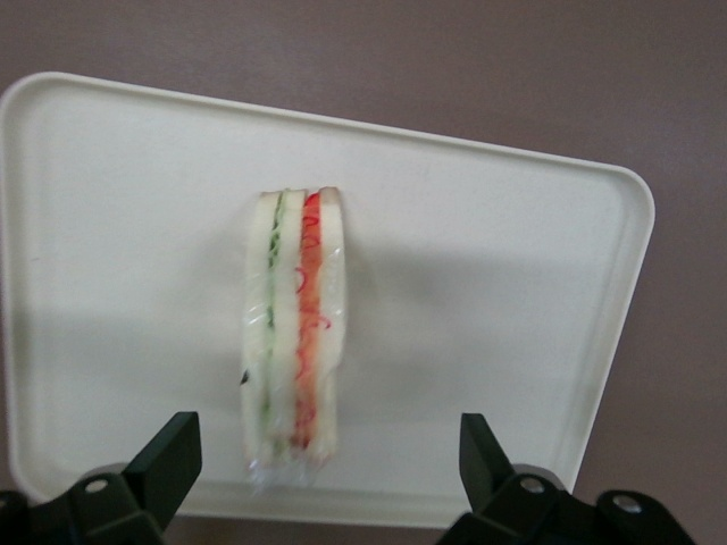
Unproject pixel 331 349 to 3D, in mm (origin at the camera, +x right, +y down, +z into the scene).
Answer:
(-16, 31, 195)

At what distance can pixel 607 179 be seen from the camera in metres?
0.274

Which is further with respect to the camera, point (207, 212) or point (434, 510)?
point (434, 510)

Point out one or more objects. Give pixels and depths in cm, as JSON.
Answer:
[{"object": "sandwich", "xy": [294, 329], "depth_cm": 19.3}]

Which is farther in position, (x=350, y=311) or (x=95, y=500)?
(x=350, y=311)

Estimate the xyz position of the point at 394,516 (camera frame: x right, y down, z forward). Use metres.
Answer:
(0.021, 0.174, 0.320)

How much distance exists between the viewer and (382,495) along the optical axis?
31.6cm

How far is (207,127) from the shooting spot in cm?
24.6

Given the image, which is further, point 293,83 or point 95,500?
point 293,83

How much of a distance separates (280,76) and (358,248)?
106 mm

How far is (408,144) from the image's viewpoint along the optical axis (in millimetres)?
258

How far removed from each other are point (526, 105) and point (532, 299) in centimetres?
12.1

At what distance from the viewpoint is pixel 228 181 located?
0.254m

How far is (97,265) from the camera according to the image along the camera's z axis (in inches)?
10.21

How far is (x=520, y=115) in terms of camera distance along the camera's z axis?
0.855ft

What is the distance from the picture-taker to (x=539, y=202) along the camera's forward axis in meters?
0.274

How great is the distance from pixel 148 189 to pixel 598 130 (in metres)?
0.270

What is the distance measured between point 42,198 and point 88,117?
5.3cm
